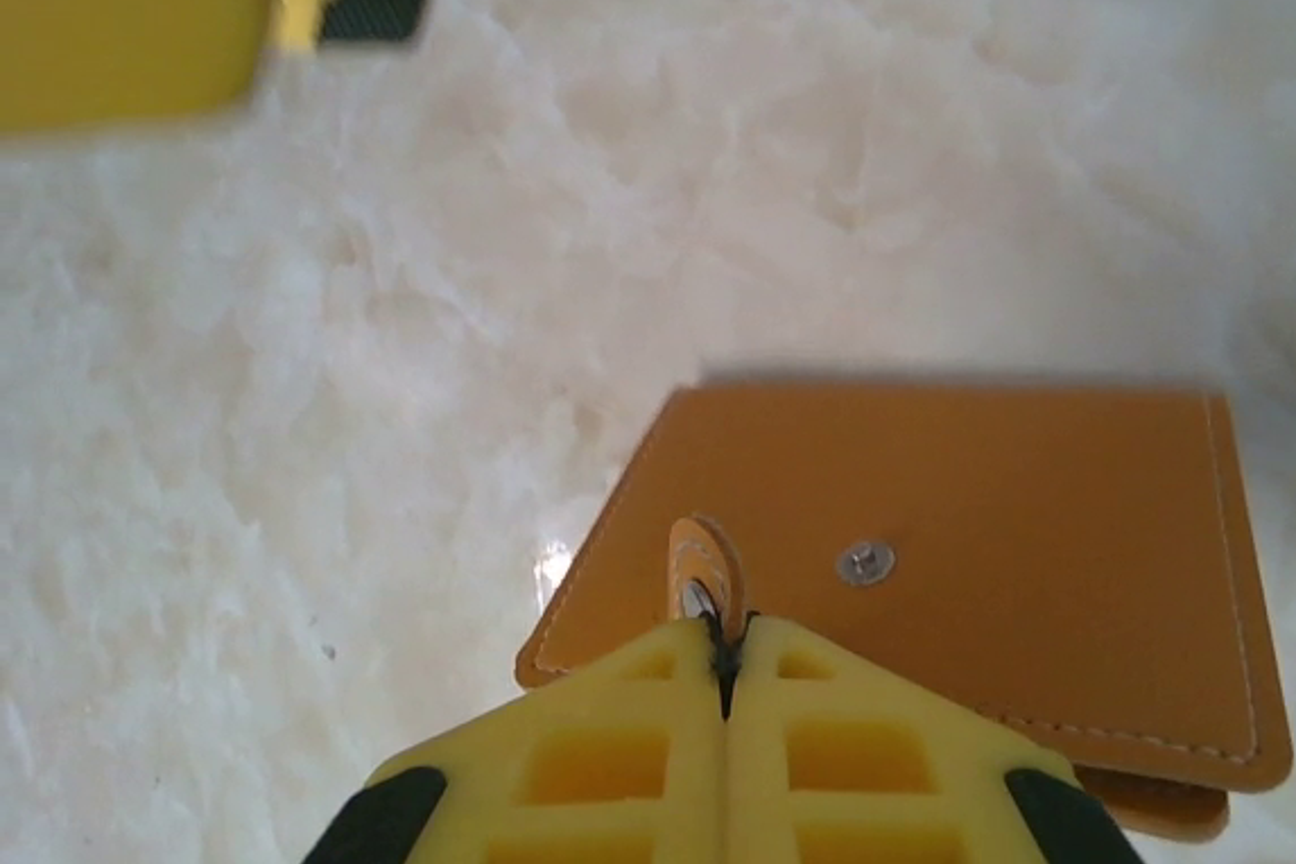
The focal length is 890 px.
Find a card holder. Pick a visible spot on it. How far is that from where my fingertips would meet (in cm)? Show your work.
Where the fingertips would meet: pixel (730, 671), depth: about 9.3 cm
Card holder: pixel (1068, 591), depth: about 12.0 cm
Forward = object depth - fingertip depth = 12.0 - 9.3 = 2.7 cm
Right of the fingertips: about 4.6 cm
Down from the fingertips: about -0.1 cm
Total distance = sqrt(forward^2 + right^2 + down^2) = sqrt(2.7^2 + 4.6^2 + (-0.1)^2) = 5.3 cm
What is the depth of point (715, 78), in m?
0.206
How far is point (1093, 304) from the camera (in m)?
0.167
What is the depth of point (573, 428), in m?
0.213
